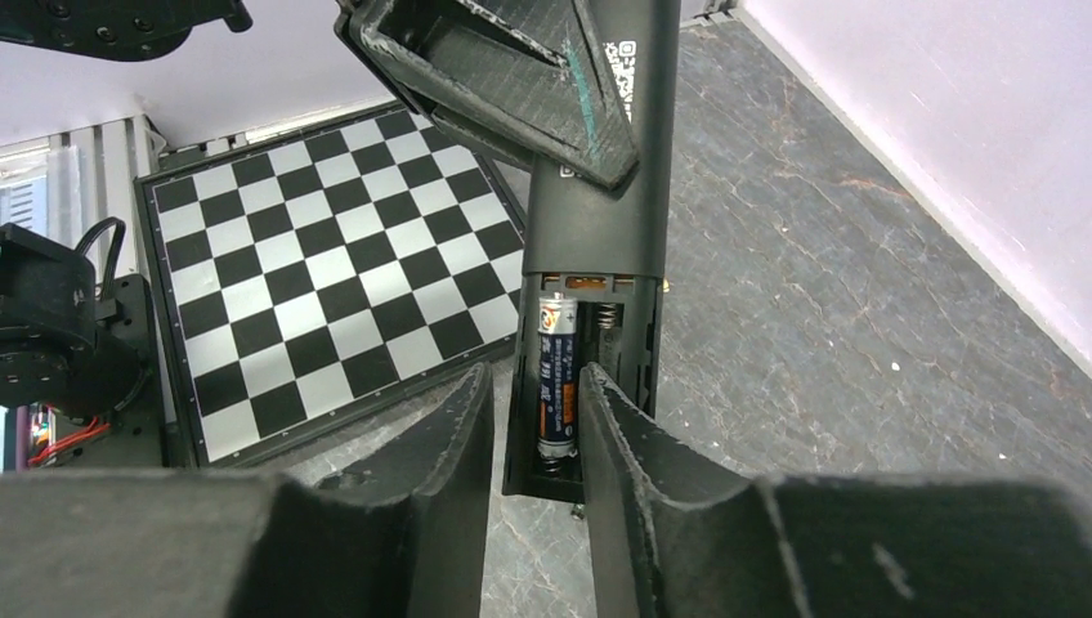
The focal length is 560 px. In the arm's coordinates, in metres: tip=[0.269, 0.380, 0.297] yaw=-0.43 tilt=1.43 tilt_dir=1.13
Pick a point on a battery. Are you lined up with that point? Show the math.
Battery: pixel (555, 305)
Where the gripper would land, going straight down: (537, 373)
Error right in the picture ≈ 0.004 m
Error up in the picture ≈ 0.014 m
Picture right, in the arm's axes = (cos(yaw), sin(yaw)) = (cos(-0.43), sin(-0.43)) = (0.909, -0.417)
Picture up, in the arm's axes = (-sin(yaw), cos(yaw)) = (0.417, 0.909)
Move = error right × picture right + error up × picture up = 0.004 × (0.909, -0.417) + 0.014 × (0.417, 0.909) = (0.009, 0.011) m
New position = tip + move = (0.269, 0.380) + (0.009, 0.011) = (0.278, 0.391) m
Length of the move = √(0.009² + 0.011²) = 0.014 m
Lined up (within 0.02 m)? 0.014 < 0.02, so yes
